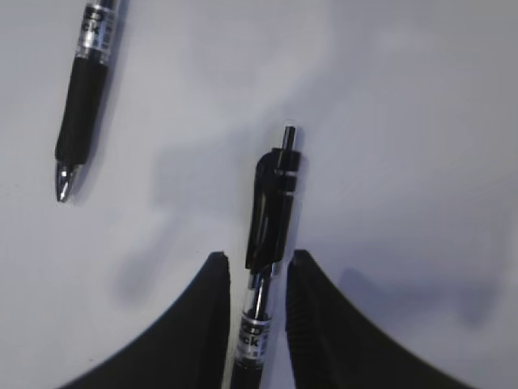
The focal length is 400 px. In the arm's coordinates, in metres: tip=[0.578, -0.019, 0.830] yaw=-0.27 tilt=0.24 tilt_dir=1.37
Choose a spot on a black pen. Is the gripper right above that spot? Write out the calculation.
Black pen: at (270, 211)
Going straight down, the gripper lands at: (256, 230)
Offset right in the picture ≈ 0.005 m
Offset up in the picture ≈ 0.008 m
Picture right, in the arm's axes = (cos(yaw), sin(yaw)) = (cos(-0.27), sin(-0.27)) = (0.964, -0.267)
Picture up, in the arm's axes = (-sin(yaw), cos(yaw)) = (0.267, 0.964)
Move = offset right × picture right + offset up × picture up = 0.005 × (0.964, -0.267) + 0.008 × (0.267, 0.964) = (0.007, 0.006) m
Target = tip + move = (0.578, -0.019) + (0.007, 0.006) = (0.585, -0.013) m
Length of the move = √(0.007² + 0.006²) = 0.009 m
Lined up (within 0.02 m)? 0.009 < 0.02, so yes
